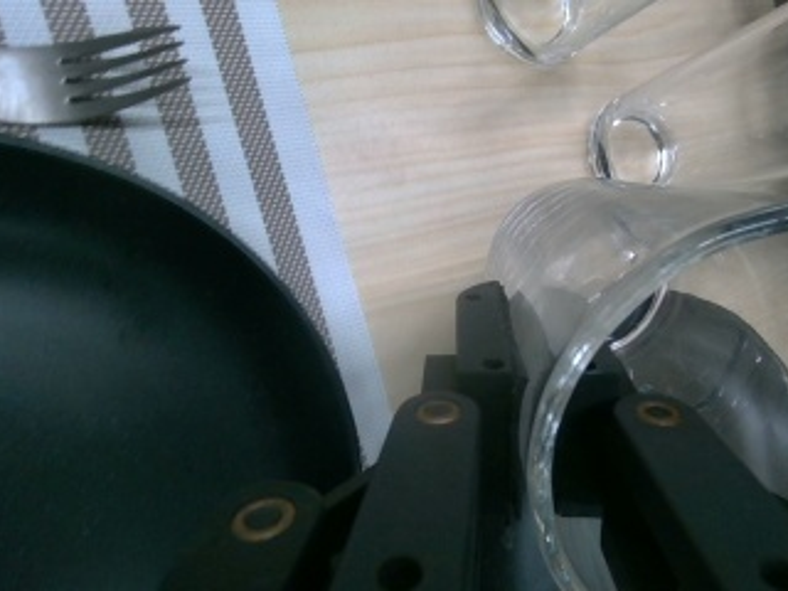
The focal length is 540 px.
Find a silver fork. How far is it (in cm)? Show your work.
Pixel: (43, 84)
Endpoints: (59, 44), (70, 123)
Size in pixels = sqrt((70 - 59)^2 + (123 - 44)^2) = 80 px
Actual size ≈ 2.4 cm
Distance from the camera = focal length * actual size / size in pixels = 540 * 2.4 / 80 = 16.2 cm
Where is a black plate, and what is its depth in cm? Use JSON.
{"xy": [141, 387], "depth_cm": 16.4}
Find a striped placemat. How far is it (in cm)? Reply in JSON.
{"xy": [217, 141], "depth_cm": 18.5}
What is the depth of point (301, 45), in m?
0.200
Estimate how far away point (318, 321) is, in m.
0.198
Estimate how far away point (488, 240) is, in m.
0.234
